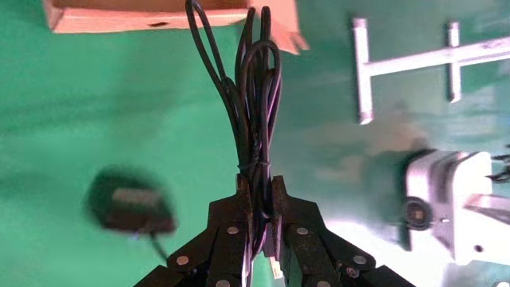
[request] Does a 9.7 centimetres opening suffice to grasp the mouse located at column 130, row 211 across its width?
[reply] yes
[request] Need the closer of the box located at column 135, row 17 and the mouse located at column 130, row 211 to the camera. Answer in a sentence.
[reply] The box is closer.
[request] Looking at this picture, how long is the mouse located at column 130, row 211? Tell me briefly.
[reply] 9.0 centimetres end to end.
